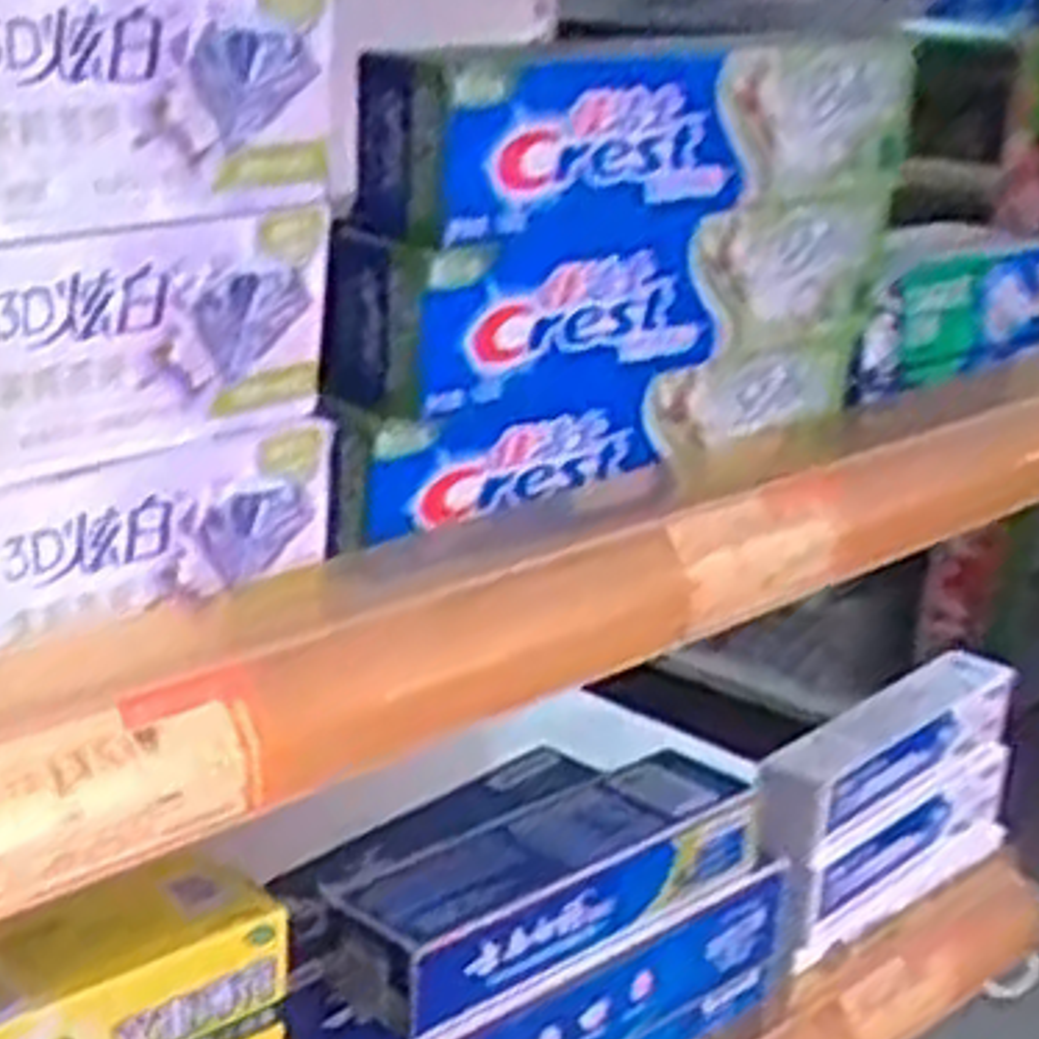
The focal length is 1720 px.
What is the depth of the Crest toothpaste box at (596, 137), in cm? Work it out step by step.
Edge pixels: (356, 151), (908, 120)
Physical span ≈ 16.4 cm
Span in the image = √((908 - 356)² + (151 - 120)²) = 553 px
Distance = focal length · physical span / span in the image = 1720 · 16.4 / 553 = 51.0 cm
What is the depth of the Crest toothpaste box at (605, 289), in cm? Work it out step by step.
Edge pixels: (324, 326), (868, 285)
Physical span ≈ 16.6 cm
Span in the image = √((868 - 324)² + (326 - 285)²) = 546 px
Distance = focal length · physical span / span in the image = 1720 · 16.6 / 546 = 52.3 cm
